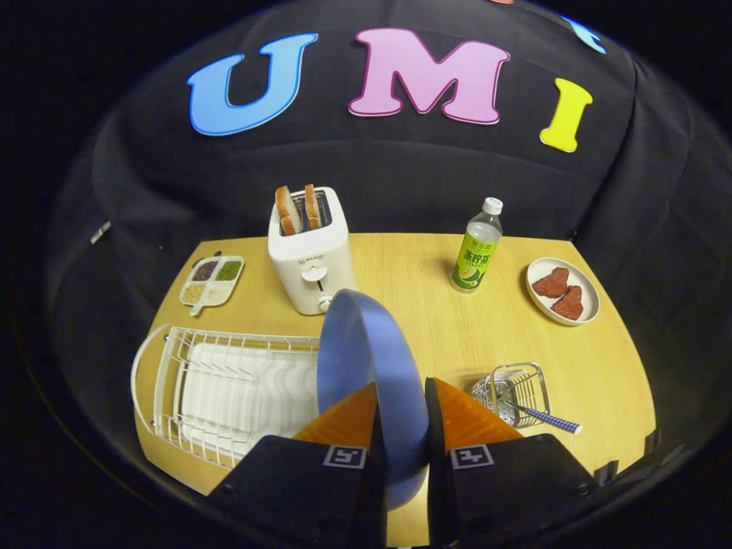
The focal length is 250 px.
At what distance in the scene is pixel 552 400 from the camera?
266 mm

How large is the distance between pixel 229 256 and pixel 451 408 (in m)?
0.605

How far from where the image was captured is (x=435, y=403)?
10.2cm

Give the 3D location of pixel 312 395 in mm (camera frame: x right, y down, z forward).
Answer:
(-87, 200, 323)

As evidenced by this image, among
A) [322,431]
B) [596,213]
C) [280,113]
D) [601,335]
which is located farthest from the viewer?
[596,213]

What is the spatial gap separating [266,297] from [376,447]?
449 millimetres

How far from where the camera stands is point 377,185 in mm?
579

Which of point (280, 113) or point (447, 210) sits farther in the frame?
point (447, 210)

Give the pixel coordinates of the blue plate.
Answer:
(360, 343)

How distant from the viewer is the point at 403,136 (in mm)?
483

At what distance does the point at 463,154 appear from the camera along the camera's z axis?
1.679ft

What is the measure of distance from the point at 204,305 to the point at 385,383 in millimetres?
501

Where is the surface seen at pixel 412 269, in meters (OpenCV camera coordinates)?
(0.096, -0.012, 0.506)

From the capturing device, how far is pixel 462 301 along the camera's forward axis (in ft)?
1.446

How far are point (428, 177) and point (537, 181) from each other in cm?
34.2

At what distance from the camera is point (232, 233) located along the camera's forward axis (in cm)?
66.2

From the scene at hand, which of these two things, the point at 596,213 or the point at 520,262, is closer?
the point at 520,262

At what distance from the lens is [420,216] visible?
652mm
